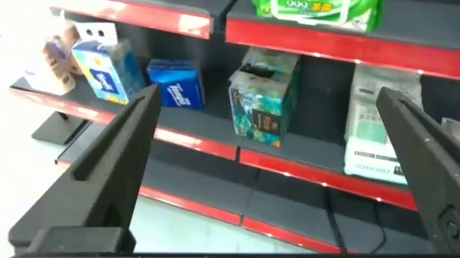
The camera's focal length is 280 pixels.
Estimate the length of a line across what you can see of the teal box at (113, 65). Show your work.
True size ≈ 15.2 cm
Edges: (88, 80), (133, 55)
Size in the image = sqrt((133 - 88)^2 + (80 - 55)^2) = 51 px
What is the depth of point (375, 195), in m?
0.687
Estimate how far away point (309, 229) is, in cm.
96.3
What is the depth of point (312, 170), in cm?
71.7
